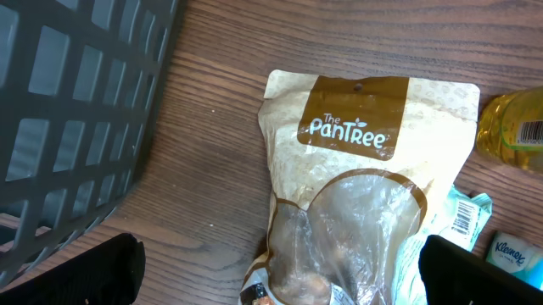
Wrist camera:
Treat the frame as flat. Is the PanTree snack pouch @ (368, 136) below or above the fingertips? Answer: above
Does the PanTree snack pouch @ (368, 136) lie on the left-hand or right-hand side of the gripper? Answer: right
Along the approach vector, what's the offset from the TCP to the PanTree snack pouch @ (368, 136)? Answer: 10.7 cm
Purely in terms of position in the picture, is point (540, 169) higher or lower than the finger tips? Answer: higher
